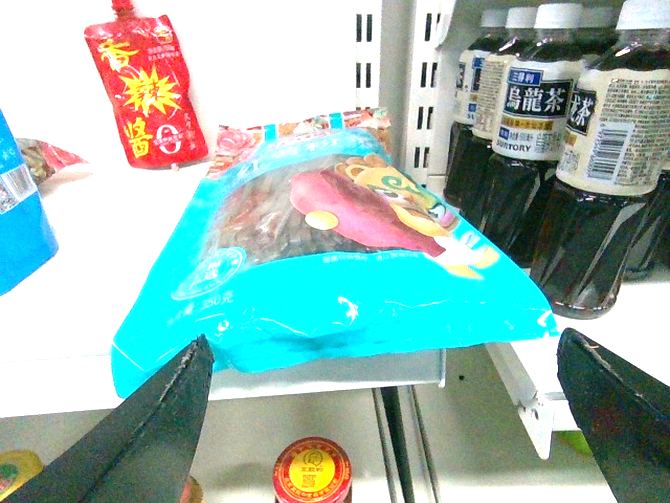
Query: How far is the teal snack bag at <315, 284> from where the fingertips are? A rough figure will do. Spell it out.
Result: Ten centimetres
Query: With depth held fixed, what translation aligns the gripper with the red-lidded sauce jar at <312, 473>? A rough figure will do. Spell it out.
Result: Four centimetres left and twenty-nine centimetres down
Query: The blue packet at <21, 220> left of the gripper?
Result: Yes
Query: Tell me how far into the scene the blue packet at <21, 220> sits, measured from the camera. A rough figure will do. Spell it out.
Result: Twenty-nine centimetres
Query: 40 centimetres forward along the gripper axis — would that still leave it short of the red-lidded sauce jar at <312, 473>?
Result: No
